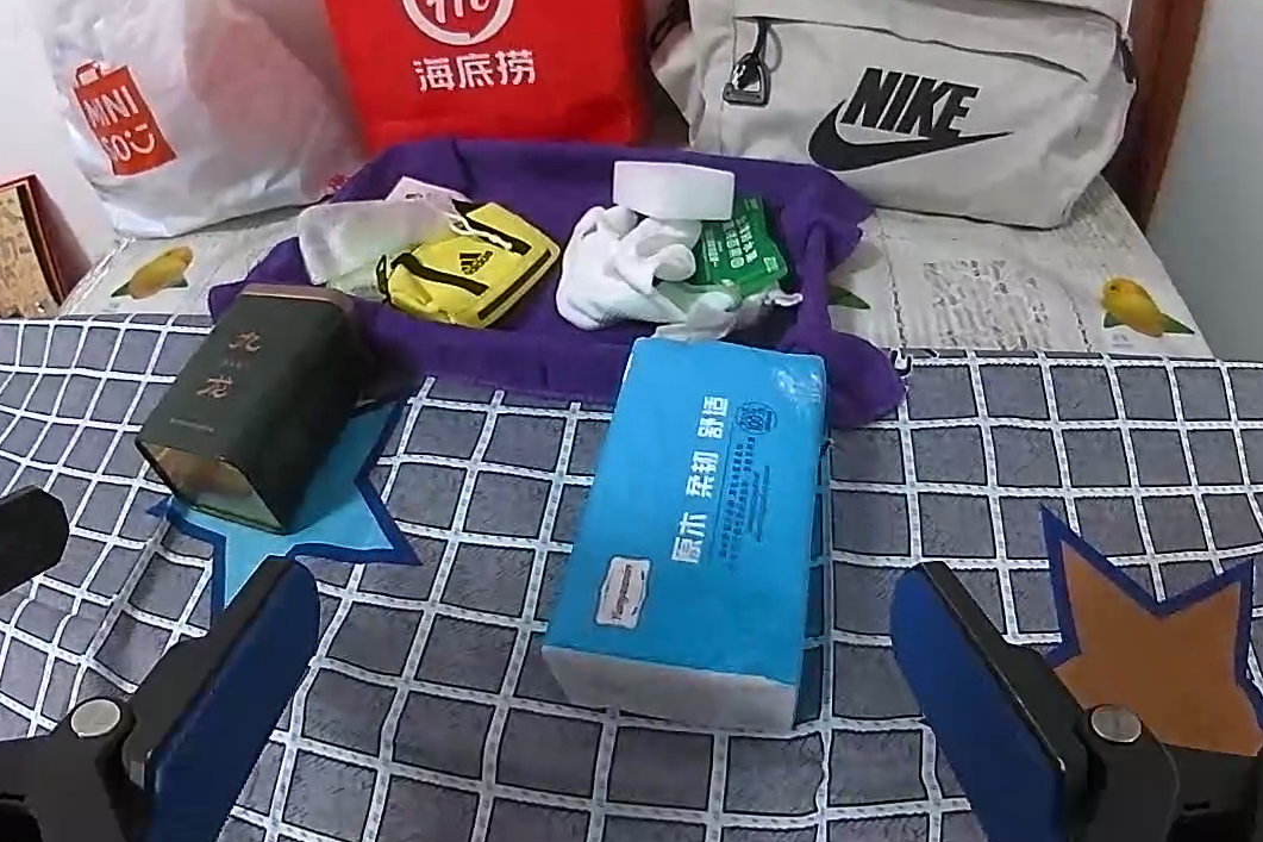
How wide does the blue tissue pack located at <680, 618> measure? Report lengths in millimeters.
85 mm

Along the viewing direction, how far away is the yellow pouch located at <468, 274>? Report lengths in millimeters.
432 mm

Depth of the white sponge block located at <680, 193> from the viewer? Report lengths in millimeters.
446 mm

